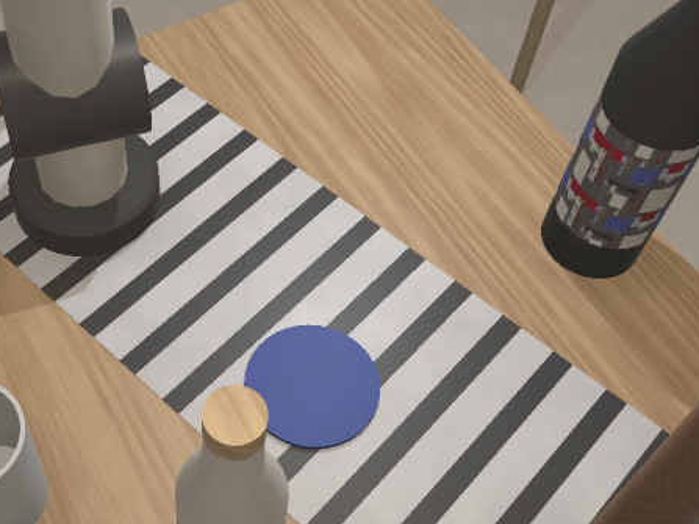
- Who's farther from the camera here, pixel (637,186) or the bottle at (230,509)?
- Pixel (637,186).
- How far away does the coaster at (315,385) sit from the point where this was shot? Report lengths in centimetres.
- 71.2 cm.
- how far the coaster at (315,385) from the bottle at (230,509)
Report lengths in centimetres.
- 23.0 cm.
- Range to pixel (324,419)? Report lengths in centimetres.
- 69.8 cm.
